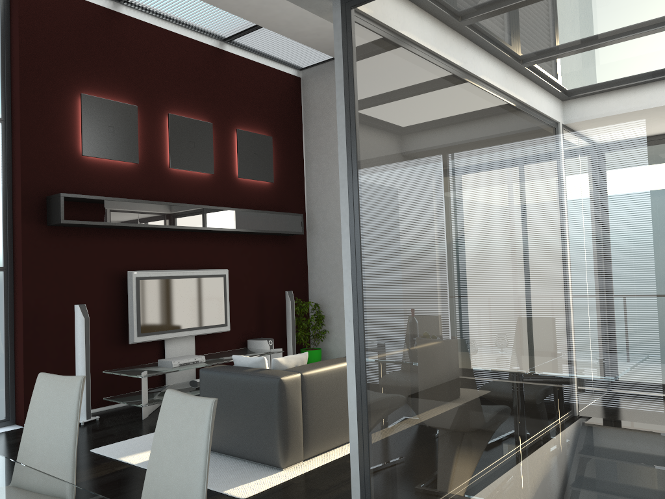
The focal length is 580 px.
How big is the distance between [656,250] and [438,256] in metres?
0.82

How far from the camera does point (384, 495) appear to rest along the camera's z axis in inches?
103

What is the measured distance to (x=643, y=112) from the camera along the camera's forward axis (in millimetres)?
1961

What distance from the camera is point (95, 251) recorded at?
6.28m

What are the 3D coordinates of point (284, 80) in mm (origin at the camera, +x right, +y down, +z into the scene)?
(-739, -2585, 8801)

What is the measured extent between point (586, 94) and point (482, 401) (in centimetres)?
124

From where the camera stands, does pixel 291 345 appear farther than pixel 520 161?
Yes

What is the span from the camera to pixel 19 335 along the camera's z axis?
571 centimetres

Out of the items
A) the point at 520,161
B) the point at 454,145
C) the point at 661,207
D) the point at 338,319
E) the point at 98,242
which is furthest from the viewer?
the point at 338,319

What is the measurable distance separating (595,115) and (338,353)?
6.87 meters

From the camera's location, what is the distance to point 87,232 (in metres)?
6.23

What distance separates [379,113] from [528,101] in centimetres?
70

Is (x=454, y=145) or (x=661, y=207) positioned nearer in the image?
(x=661, y=207)

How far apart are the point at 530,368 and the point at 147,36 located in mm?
6382

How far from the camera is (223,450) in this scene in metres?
4.40

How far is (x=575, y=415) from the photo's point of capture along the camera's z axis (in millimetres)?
2091

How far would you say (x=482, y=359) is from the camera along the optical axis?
232 centimetres

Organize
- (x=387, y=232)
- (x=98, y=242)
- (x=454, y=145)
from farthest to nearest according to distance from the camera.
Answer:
(x=98, y=242)
(x=387, y=232)
(x=454, y=145)

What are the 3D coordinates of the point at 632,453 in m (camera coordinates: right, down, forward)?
(1.03, 0.70, 1.97)

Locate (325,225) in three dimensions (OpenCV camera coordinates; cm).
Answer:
(-10, -37, 876)

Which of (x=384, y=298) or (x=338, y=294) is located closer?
(x=384, y=298)

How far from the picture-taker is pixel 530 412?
2.19 m

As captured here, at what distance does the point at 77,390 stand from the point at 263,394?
1.78 m
